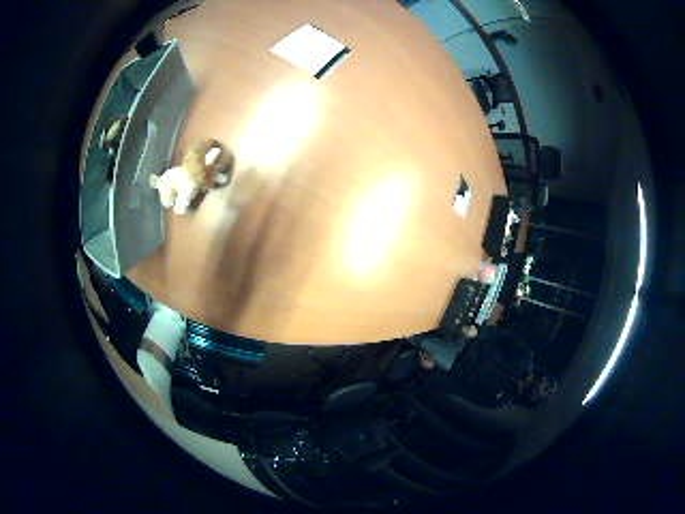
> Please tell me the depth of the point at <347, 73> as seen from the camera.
about 31.6 centimetres
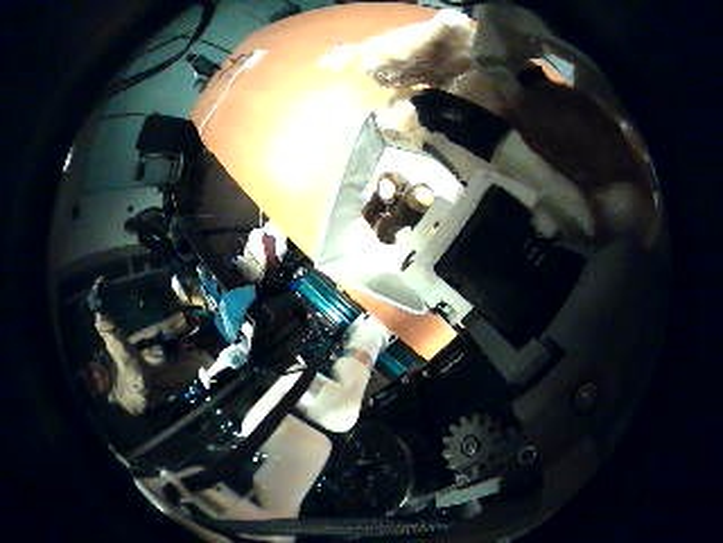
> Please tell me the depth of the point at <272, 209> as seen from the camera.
about 55.7 centimetres
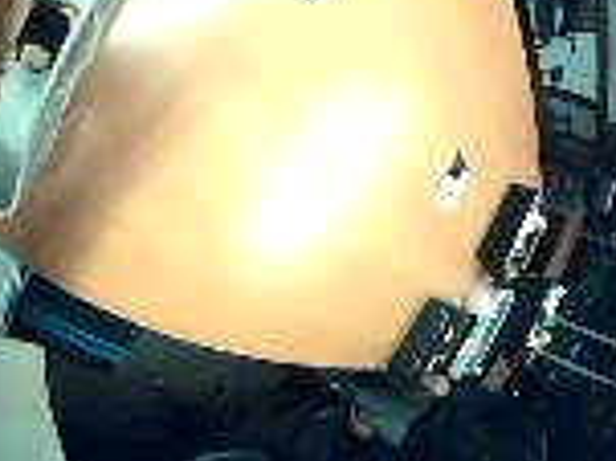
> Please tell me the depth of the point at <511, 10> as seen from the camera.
about 74.4 centimetres
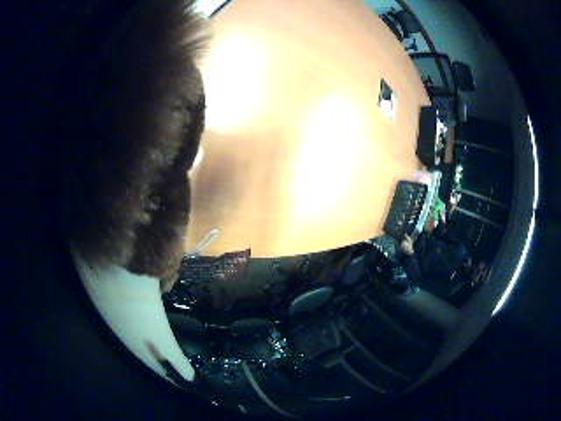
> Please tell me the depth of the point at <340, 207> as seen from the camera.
about 46.2 centimetres
